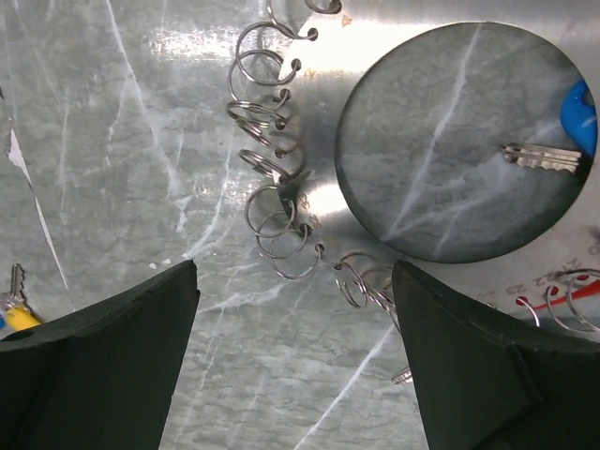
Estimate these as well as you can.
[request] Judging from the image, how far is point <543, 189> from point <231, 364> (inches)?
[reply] 7.3 inches.
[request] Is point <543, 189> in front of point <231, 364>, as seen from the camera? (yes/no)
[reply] Yes.
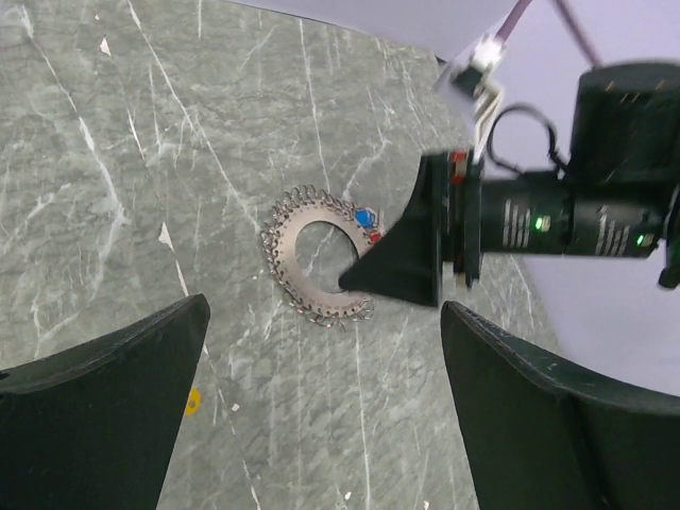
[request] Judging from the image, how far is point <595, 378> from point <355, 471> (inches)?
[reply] 14.8 inches.
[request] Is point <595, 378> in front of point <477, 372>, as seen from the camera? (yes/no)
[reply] Yes.
